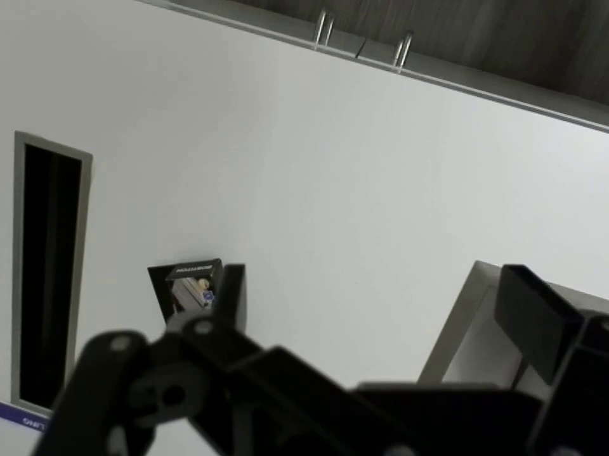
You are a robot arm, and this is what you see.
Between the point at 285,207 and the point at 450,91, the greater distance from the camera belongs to the point at 285,207.
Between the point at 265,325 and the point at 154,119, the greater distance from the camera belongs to the point at 265,325.
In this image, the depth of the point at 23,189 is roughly 40.9 centimetres.
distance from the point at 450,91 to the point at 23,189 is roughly 36.9 centimetres
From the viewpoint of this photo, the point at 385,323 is 41.1 centimetres away.
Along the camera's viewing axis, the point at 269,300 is 41.8 centimetres out.
